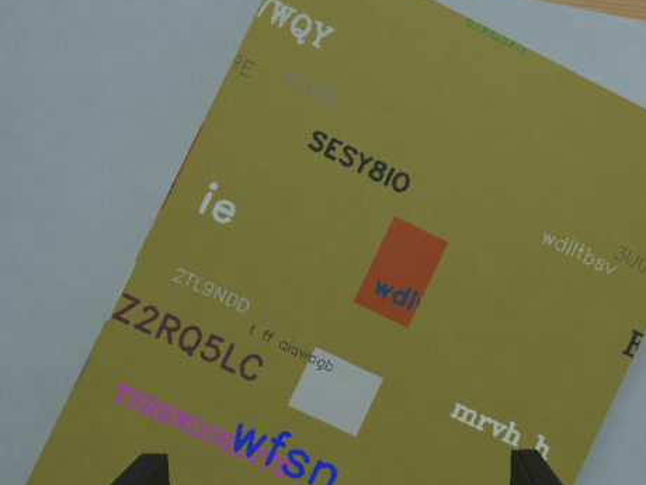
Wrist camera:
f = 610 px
Question: Tell me the distance from the viewpoint to the book at <379, 270>. I need it in cm.
Answer: 20.1

Question: Say the depth of the spot at <268, 217>. I need it in cm.
Answer: 20.4

Question: Which of the spot at <486, 385> and the spot at <172, 17> is the camera farther from?
Answer: spot at <172, 17>

Question: depth of the spot at <479, 159>
I need it in cm.
Answer: 20.1

Question: What's the camera's distance to the spot at <436, 481> (cm)?
Answer: 19.7

Question: Where along the depth axis is the spot at <632, 70>, counting from the camera (cm)?
Answer: 22.6

Question: If I drew a straight line from the spot at <268, 217> to the spot at <486, 385>, how long would it be (cm)?
Answer: 9.2

